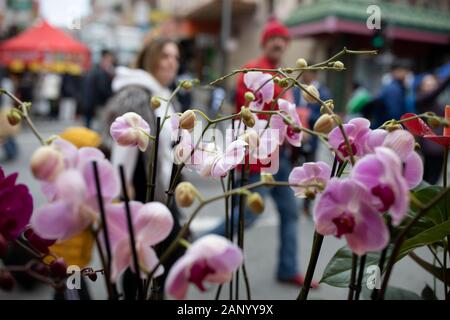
How far does the woman with dark hair at (137,101) lie from the point of view of this shot, in meters? No need to be exact. Somewhere near 3.8 m.
depth from camera for the man wearing red beanie at (278,193)
(Unit: meters) No need to be exact. I'd say 4.8 m.
In terms of distance from the camera, by what margin does the spot at pixel (152,55) exceed the spot at pixel (263,145), in meters? No need to be exact. The spot at pixel (152,55) sits 2.1 m further back.
Could you tell me how far apart the spot at pixel (263,145) and the woman with dark hair at (137,101) really are, in meters? No need to be exact. Roughly 1.8 m in a straight line.
